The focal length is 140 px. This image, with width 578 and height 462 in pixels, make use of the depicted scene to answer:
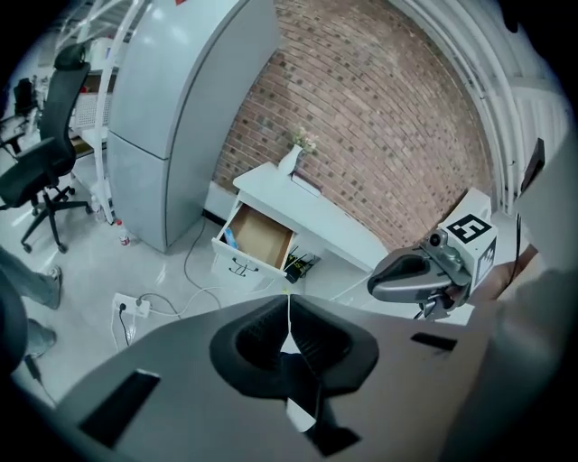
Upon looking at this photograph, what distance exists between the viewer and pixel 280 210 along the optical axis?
52.8 cm

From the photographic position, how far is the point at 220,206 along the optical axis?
1202 mm

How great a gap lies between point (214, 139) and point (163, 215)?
562 millimetres

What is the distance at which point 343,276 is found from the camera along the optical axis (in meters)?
0.982

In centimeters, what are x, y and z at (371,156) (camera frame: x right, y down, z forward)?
(65.3, -59.4, 91.8)

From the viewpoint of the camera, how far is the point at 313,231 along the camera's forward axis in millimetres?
589

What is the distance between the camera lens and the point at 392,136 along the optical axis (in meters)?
0.799

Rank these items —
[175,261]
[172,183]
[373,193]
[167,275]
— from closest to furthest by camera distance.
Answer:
1. [172,183]
2. [167,275]
3. [175,261]
4. [373,193]

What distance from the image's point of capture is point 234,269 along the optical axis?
2.770 ft

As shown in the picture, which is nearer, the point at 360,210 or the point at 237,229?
the point at 237,229

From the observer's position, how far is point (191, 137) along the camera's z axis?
0.514 m

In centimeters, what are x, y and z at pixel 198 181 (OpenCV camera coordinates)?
(-65.7, -35.2, 84.5)

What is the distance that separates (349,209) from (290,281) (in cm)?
89.9

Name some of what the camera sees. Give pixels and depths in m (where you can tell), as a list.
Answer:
- drawer (260, 237): 0.713 m
- grey cabinet (172, 117)

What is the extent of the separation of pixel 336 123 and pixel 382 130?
0.375 m

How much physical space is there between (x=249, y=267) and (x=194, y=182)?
2.380ft

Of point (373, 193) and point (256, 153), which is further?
point (373, 193)

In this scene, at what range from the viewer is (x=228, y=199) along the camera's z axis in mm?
1170
